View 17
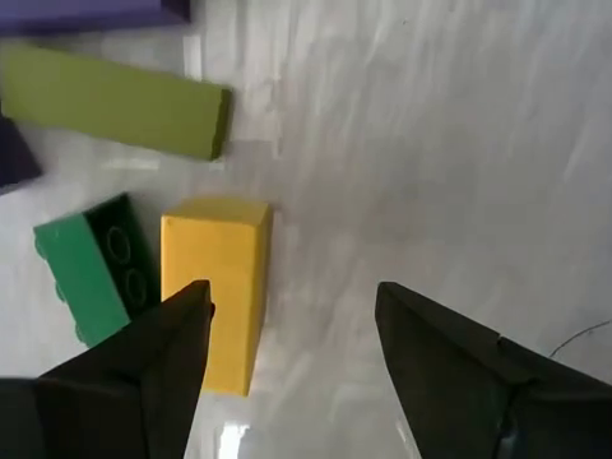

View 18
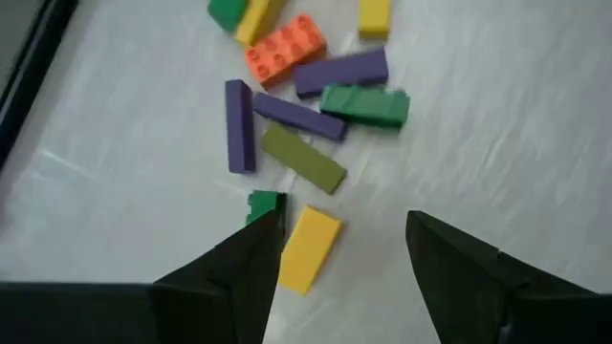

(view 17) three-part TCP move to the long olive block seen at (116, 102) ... Left: 51 mm / up: 50 mm / forward: 38 mm.
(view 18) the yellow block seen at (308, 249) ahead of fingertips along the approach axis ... 97 mm.
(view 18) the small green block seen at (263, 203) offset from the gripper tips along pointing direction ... 117 mm.
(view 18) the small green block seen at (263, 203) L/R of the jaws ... Left.
